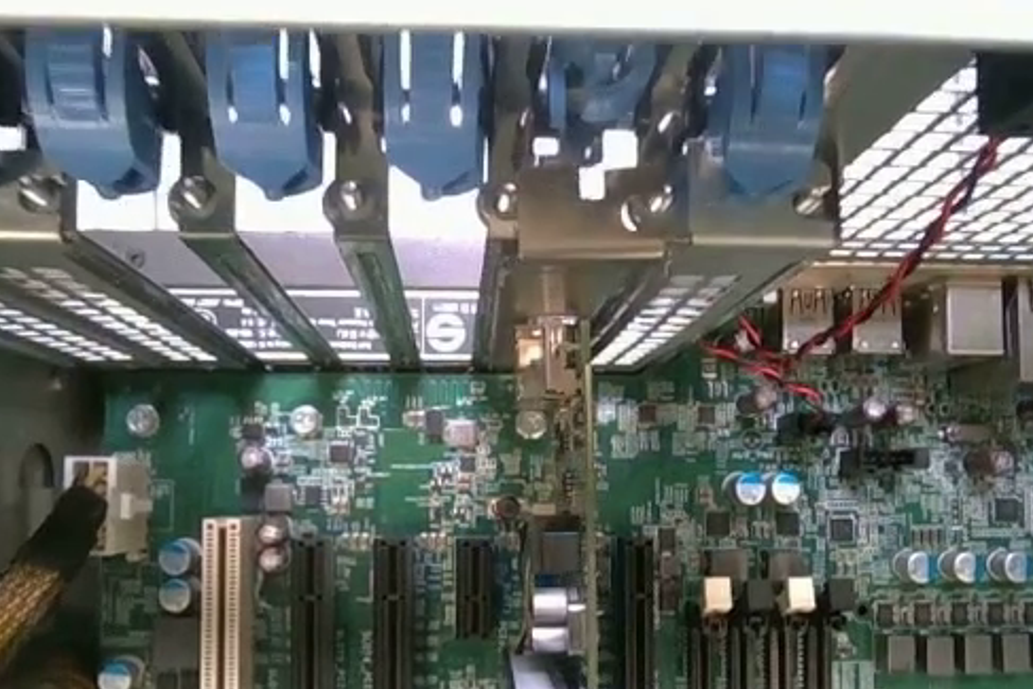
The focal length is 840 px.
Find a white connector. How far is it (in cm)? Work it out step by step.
Position in the image: (117, 478)
Edge pixels: (108, 456), (108, 556)
Size in the image = 556 - 456 = 100 px
Real size ≈ 2.3 cm
Distance from the camera = focal length · real size / size in the image = 840 · 2.3 / 100 = 19.3 cm
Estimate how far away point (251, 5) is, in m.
0.07
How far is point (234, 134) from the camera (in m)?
0.10
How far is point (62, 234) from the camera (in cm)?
10.9
